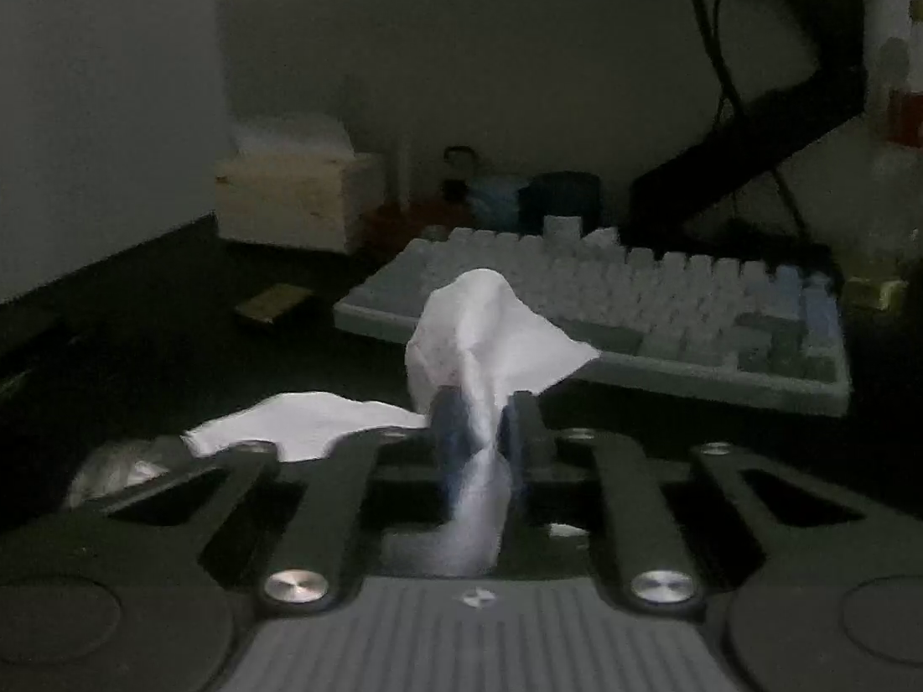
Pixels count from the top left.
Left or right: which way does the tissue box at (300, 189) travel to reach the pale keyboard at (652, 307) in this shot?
right

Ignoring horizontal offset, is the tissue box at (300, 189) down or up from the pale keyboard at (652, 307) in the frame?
up

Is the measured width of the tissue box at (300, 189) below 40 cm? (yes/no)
yes

